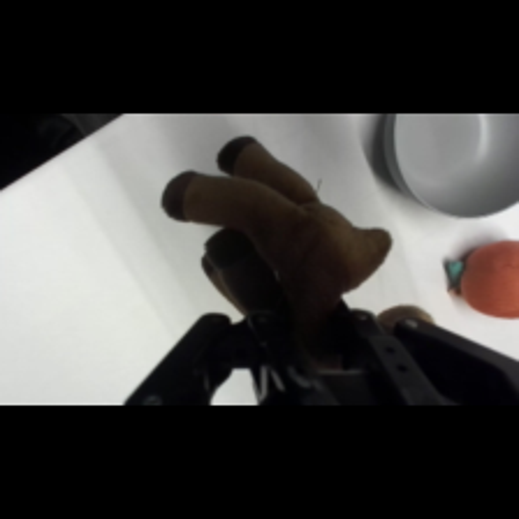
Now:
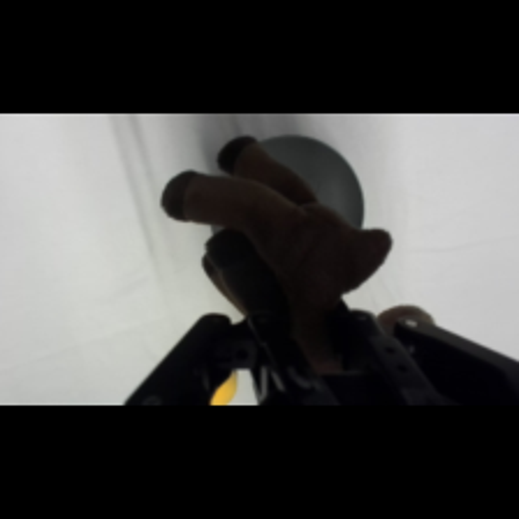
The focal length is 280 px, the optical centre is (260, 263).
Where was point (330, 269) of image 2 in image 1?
moved
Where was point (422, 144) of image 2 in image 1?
out of view
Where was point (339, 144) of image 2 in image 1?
out of view
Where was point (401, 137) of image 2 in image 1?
out of view
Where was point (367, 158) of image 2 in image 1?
out of view
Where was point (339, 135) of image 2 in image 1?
out of view
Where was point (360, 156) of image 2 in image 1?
out of view
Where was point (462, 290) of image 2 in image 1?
out of view
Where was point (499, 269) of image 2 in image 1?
out of view
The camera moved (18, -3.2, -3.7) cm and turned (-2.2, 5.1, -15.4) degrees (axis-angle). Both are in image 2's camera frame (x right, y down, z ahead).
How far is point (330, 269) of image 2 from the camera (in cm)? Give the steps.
Match in image 1: it moved, so can't triangulate
Depth ~ 12.4 cm
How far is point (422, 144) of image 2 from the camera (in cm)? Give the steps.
Match in image 1: out of view, so can't triangulate
Depth ~ 36.7 cm
